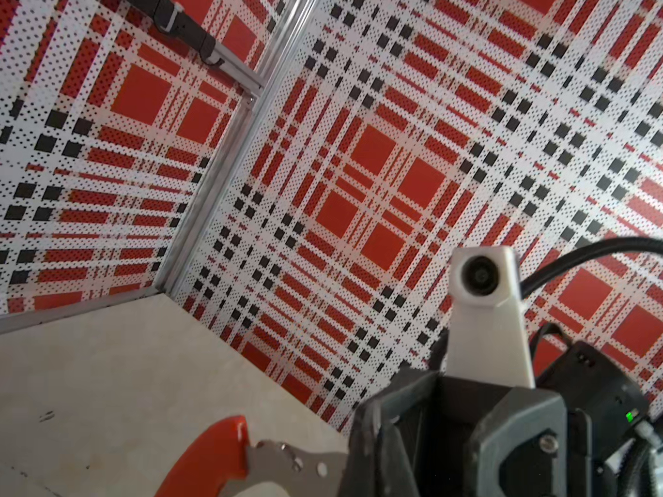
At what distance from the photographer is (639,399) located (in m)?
0.173

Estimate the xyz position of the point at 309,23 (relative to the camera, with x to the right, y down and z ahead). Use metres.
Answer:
(-0.037, -0.414, 0.671)

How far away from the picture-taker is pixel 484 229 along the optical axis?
1.938ft

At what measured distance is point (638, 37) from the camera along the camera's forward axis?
49.4 centimetres

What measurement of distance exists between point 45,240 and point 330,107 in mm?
507

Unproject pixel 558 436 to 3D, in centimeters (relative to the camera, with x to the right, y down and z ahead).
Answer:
(9.5, 7.4, 12.2)

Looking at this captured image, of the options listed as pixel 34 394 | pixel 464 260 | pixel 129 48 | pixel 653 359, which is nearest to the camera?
pixel 464 260

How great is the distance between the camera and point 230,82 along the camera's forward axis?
643 mm

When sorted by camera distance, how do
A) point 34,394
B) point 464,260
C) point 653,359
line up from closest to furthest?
point 464,260
point 34,394
point 653,359

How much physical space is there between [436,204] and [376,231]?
0.128 meters

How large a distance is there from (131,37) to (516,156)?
2.001 feet

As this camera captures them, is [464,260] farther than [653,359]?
No

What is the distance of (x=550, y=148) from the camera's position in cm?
54.7

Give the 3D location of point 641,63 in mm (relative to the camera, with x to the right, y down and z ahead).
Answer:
(526, -294, 494)

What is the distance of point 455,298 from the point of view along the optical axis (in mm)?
177

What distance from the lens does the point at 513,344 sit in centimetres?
16.6

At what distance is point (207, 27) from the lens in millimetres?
541

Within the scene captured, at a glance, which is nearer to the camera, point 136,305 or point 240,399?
point 240,399

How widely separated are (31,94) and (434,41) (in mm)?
592

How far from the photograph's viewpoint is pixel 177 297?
0.813 m

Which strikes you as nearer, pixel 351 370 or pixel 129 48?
pixel 129 48

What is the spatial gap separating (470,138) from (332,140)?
26.8 centimetres

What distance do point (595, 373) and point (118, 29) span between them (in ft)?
1.988
